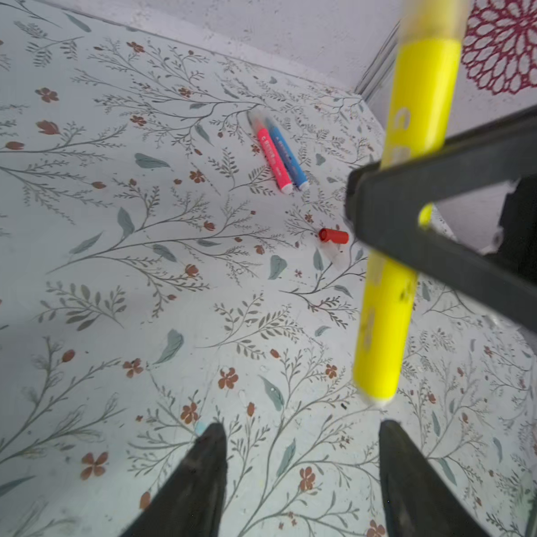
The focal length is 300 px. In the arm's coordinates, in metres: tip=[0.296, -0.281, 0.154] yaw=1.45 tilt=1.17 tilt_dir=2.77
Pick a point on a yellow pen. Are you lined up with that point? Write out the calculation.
Yellow pen: pixel (434, 19)
Where the gripper would land if lowered vertically: (187, 474)
Offset right in the picture ≈ -0.015 m (measured parallel to the ground, though from here the point appears right of the landing spot)
Offset up in the picture ≈ 0.067 m
Picture right, in the arm's axes = (cos(yaw), sin(yaw)) = (cos(1.45), sin(1.45)) = (0.121, 0.993)
Picture up, in the arm's axes = (-sin(yaw), cos(yaw)) = (-0.993, 0.121)
Move = offset right × picture right + offset up × picture up = -0.015 × (0.121, 0.993) + 0.067 × (-0.993, 0.121) = (-0.068, -0.007) m
Goal = tip + move = (0.296, -0.281) + (-0.068, -0.007) = (0.228, -0.288) m
Length of the move = √((-0.068)² + (-0.007)²) = 0.068 m
Lined up (within 0.02 m)? 0.068 ≥ 0.02, so no
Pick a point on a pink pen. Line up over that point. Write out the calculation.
Pink pen: pixel (270, 151)
Where the gripper would land if lowered vertically: (187, 474)
Offset right in the picture ≈ 0.031 m
Offset up in the picture ≈ 0.334 m
Picture right, in the arm's axes = (cos(yaw), sin(yaw)) = (cos(1.45), sin(1.45)) = (0.121, 0.993)
Picture up, in the arm's axes = (-sin(yaw), cos(yaw)) = (-0.993, 0.121)
Move = offset right × picture right + offset up × picture up = 0.031 × (0.121, 0.993) + 0.334 × (-0.993, 0.121) = (-0.328, 0.071) m
Goal = tip + move = (0.296, -0.281) + (-0.328, 0.071) = (-0.032, -0.210) m
Length of the move = √((-0.328)² + 0.071²) = 0.336 m
Lined up already (within 0.02 m)? 0.336 ≥ 0.02, so no
